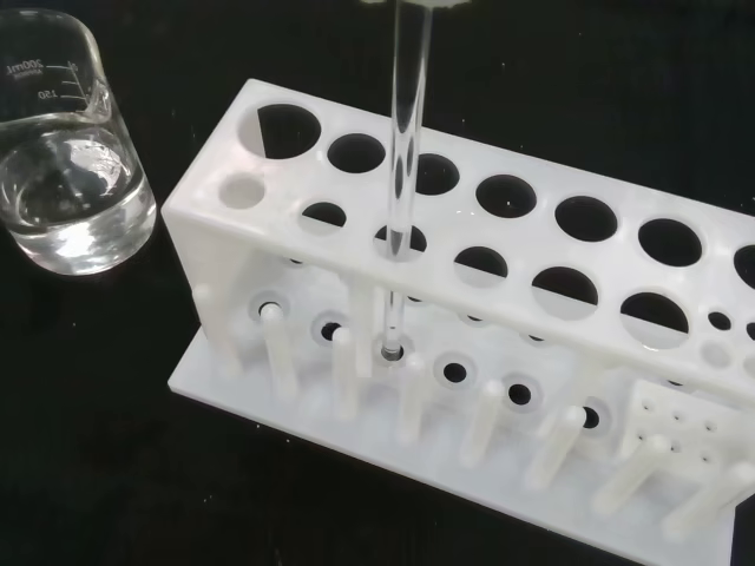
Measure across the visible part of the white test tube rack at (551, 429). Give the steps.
Physical size: about 13.2 cm
Edge pixels: (422, 481), (513, 153)
Size in the image = sqrt((513 - 422)^2 + (481 - 153)^2) = 340 px
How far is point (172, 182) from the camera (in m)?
0.366
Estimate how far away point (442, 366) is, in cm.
31.0
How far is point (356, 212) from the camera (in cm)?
24.8
